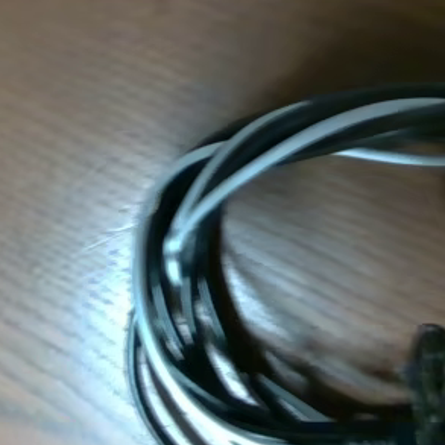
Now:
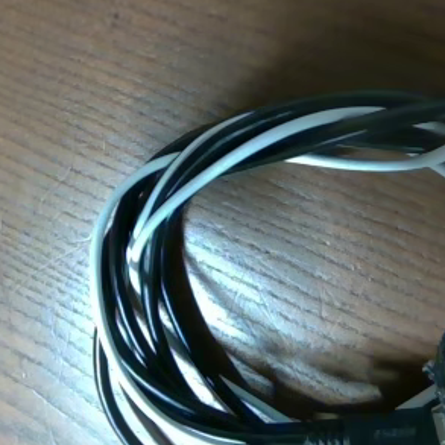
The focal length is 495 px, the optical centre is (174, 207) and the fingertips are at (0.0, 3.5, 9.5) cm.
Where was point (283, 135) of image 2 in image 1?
[339, 126]
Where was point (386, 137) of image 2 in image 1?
out of view
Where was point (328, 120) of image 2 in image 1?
[388, 112]
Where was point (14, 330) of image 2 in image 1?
[42, 319]
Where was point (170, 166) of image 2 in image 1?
[216, 156]
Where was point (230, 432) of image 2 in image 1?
[267, 429]
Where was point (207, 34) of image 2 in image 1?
[257, 21]
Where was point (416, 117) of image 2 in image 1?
out of view
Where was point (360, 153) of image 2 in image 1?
[416, 146]
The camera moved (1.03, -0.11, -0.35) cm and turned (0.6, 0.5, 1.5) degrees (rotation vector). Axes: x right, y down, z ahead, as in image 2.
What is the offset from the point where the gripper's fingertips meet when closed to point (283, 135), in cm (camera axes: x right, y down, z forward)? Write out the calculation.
In image 1: (339, 126)
Lens distortion: small
Without the rotation = (339, 126) rotated by (-0.6, -0.5, -1.5) degrees = (332, 127)
Disparity in x = 332 - 283 = 49 px
Pixels from centre = 332 - 174 = 158 px
Depth = (focal length * move right - pixels from centre * move ahead) / disparity = (495 * 1.03 - 158 * (-0.35)) / 49 = (509.85 - (-55.3)) / 49 = 565.15 / 49 = 11.5 cm
Right of the camera = (x - centre x) * depth / focal length = (283 - 174) * 11.5 / 495 = 2.5 cm
Down from the camera = (y - centre y) * depth / focal length = (135 - 207) * 11.5 / 495 = -1.7 cm
Offset = (right, down, depth) - fingertips = (2.5, -1.7, 11.5) - (0.0, 3.5, 9.5) = (2.5, -5.2, 2.0) cm
Between the fingers? no
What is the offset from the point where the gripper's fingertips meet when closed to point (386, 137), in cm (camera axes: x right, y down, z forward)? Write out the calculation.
In image 1: out of view, so can't triangulate
Estimated depth ≈ 11.1 cm
Right of the camera = (x - centre x) * depth / focal length = (386 - 174) * 11.1 / 495 = 4.8 cm
Down from the camera = (y - centre y) * depth / focal length = (137 - 207) * 11.1 / 495 = -1.6 cm
Offset = (right, down, depth) - fingertips = (4.8, -1.6, 11.1) - (0.0, 3.5, 9.5) = (4.8, -5.1, 1.6) cm
Between the fingers? no
